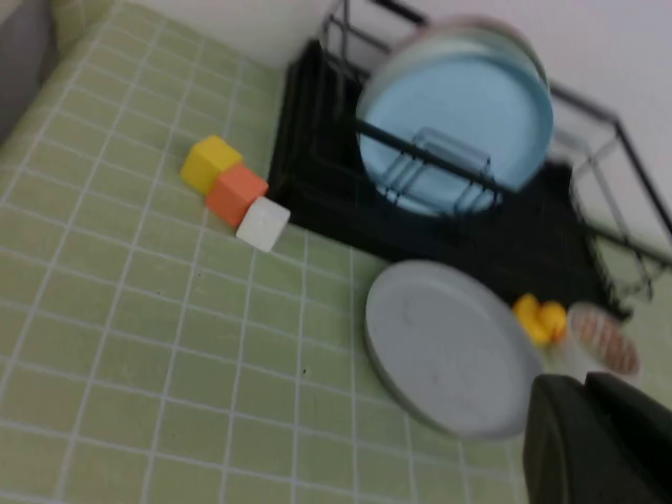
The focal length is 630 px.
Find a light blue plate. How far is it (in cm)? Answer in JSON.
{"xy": [481, 102], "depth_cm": 62.4}
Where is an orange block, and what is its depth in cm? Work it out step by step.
Pixel: (238, 186)
Edge pixels: (216, 214), (252, 172)
Apparent size = sqrt((252 - 216)^2 + (214 - 172)^2) = 55 px
Real size: about 4.9 cm
Distance from the camera = focal length * real size / apparent size = 630 * 4.9 / 55 = 56.1 cm
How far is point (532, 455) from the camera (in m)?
0.110
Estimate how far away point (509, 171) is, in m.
0.667
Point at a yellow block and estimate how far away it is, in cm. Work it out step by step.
Pixel: (211, 156)
Edge pixels: (187, 182), (227, 144)
Apparent size = sqrt((227 - 187)^2 + (182 - 144)^2) = 55 px
Real size: about 4.8 cm
Distance from the camera = focal length * real size / apparent size = 630 * 4.8 / 55 = 55.0 cm
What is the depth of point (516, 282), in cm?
65.4
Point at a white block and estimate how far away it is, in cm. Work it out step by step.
Pixel: (265, 221)
Edge pixels: (252, 245), (274, 202)
Apparent size = sqrt((274 - 252)^2 + (245 - 202)^2) = 48 px
Real size: about 4.2 cm
Distance from the camera = focal length * real size / apparent size = 630 * 4.2 / 48 = 55.1 cm
